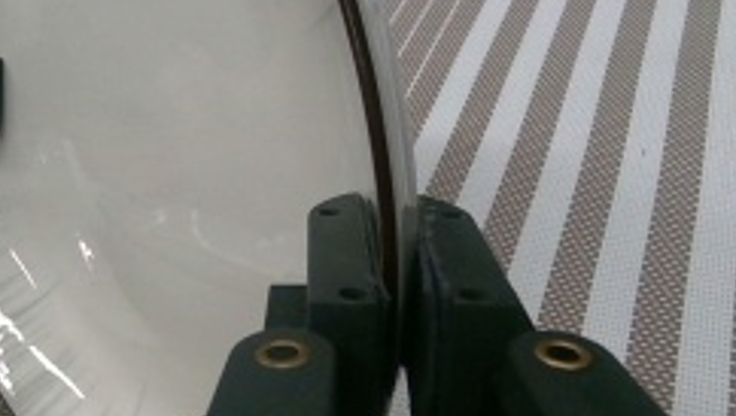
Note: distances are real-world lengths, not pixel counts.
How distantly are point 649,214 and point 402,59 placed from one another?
0.120 metres

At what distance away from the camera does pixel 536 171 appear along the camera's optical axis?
0.702 ft

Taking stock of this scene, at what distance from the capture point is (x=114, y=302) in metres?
0.171

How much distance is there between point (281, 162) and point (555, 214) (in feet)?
0.330

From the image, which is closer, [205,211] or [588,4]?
[205,211]

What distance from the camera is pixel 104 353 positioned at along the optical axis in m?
0.170

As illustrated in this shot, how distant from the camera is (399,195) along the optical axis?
0.089m

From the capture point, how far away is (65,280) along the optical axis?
17.7 cm

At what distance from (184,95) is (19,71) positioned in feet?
0.194

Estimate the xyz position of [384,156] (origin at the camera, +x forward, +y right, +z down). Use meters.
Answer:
(0.087, 0.002, -0.007)

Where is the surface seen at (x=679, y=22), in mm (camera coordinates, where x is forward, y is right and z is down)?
(255, 116, -69)

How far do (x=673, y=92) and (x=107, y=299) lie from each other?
19.1cm

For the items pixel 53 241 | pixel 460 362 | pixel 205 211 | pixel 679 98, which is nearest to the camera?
pixel 460 362

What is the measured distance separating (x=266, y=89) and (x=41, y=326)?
102 mm

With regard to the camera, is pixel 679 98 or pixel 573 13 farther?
pixel 573 13

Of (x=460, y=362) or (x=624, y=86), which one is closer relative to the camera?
(x=460, y=362)

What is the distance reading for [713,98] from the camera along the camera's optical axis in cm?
22.3

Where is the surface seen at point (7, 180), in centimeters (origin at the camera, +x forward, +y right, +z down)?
(18.2, -10.2, -0.8)

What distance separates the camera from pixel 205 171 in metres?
0.154

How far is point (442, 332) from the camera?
77 mm

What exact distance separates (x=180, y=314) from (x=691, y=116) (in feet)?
0.558

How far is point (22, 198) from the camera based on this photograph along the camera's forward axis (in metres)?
0.181

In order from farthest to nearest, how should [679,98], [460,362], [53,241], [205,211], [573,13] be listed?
[573,13], [679,98], [53,241], [205,211], [460,362]
